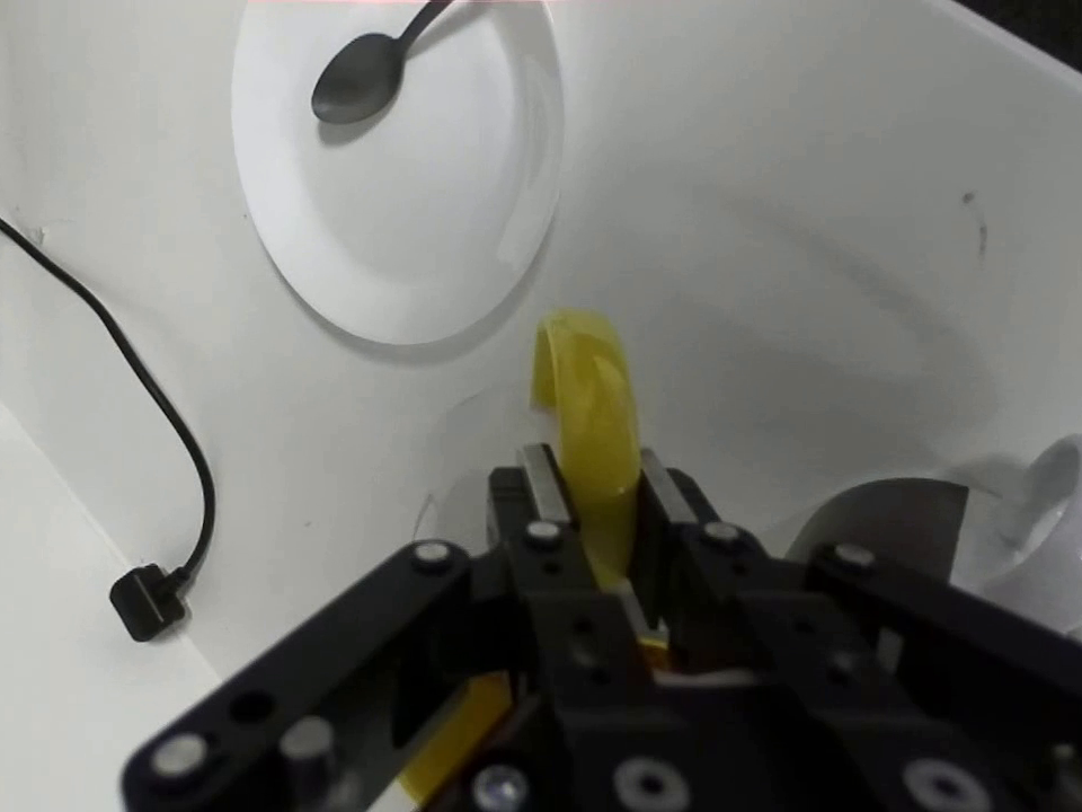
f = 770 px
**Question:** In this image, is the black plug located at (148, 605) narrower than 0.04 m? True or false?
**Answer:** false

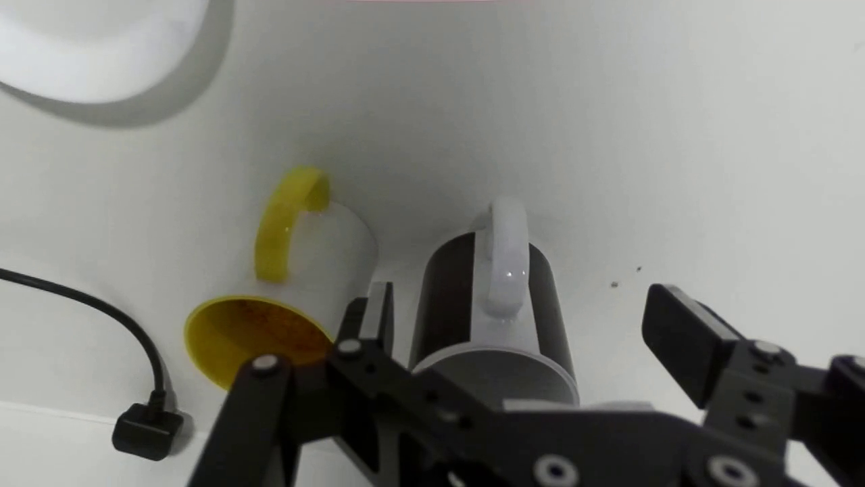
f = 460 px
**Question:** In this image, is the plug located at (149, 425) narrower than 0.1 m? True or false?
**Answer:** true

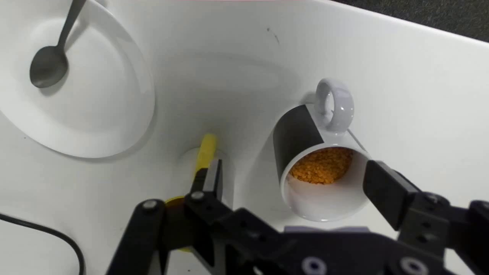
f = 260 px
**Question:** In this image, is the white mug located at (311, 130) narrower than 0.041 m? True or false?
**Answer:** false

